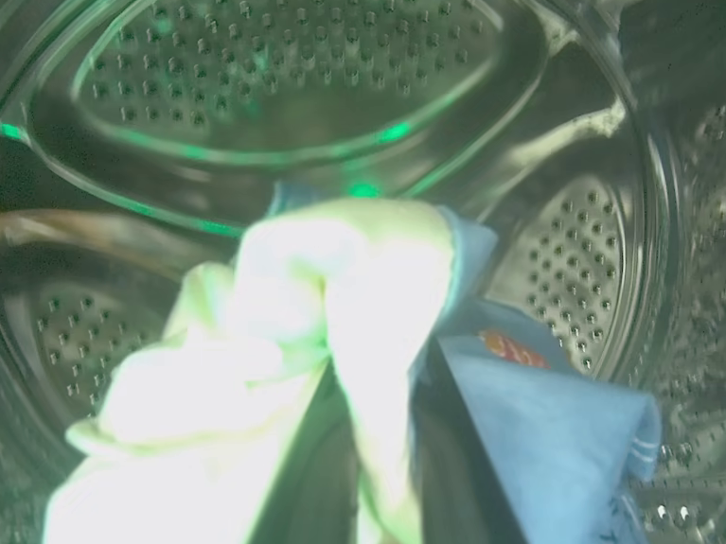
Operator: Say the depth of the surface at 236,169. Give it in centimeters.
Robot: ~32.5 cm
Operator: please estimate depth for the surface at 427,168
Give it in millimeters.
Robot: ~329 mm
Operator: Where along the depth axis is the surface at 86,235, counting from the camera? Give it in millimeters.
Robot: ~324 mm
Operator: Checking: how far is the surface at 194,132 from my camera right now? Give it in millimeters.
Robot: ~318 mm
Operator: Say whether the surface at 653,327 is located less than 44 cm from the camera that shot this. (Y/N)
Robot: Y
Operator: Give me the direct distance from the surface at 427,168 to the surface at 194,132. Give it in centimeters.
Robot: ~16.0 cm
